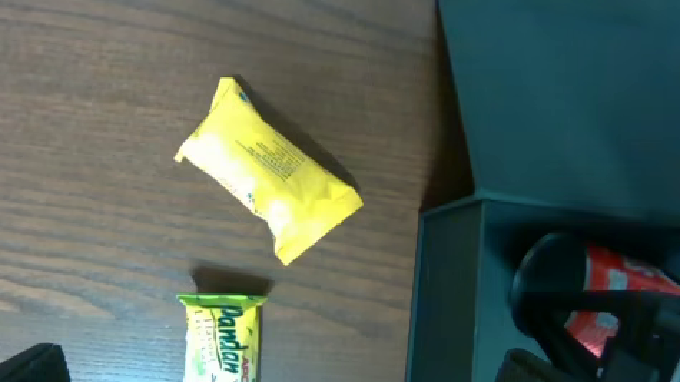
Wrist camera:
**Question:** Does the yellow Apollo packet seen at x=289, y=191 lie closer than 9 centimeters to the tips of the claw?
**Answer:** No

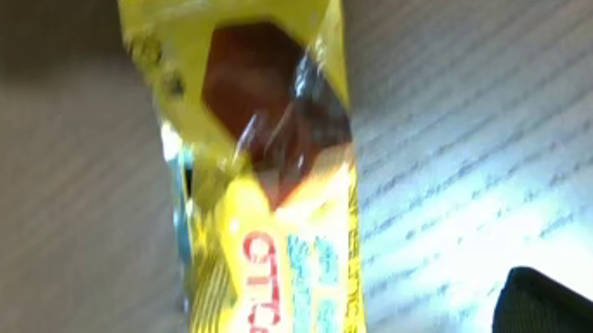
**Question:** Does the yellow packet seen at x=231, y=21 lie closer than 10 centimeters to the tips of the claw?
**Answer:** Yes

